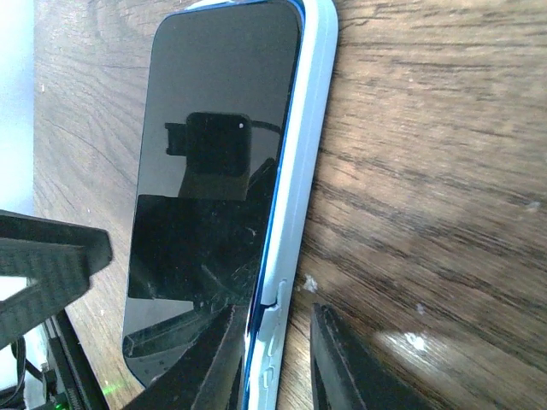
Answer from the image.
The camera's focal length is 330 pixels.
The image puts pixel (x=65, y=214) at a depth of 315 millimetres.
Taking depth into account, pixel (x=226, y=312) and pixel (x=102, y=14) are 224 millimetres apart.
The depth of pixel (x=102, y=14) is 216 millimetres.
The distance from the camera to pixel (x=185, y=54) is 113 millimetres.
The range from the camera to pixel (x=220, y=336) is 72 millimetres.
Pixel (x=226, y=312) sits 85 millimetres from the camera.
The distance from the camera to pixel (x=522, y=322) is 63 millimetres.
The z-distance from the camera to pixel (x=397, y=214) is 80 millimetres.
